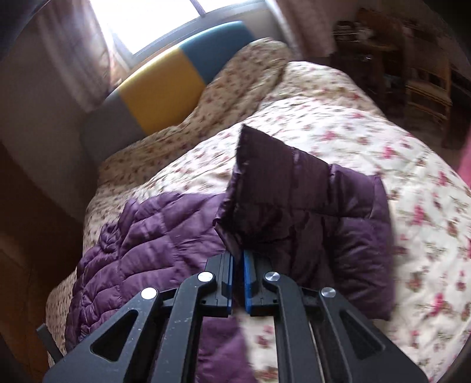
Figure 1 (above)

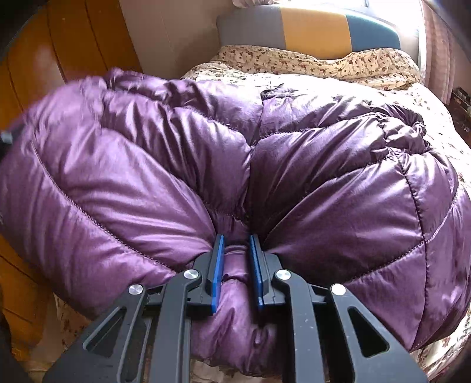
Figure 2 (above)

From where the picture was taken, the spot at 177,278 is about 7.0 cm away.
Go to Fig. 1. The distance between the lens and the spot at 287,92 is 70.3 cm.
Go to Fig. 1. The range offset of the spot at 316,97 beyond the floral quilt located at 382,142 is 35.8 cm.
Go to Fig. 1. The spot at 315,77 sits 56.6 cm from the camera.
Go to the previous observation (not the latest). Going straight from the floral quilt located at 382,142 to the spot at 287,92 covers 61.1 cm.
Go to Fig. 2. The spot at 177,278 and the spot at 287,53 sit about 104.8 cm from each other.
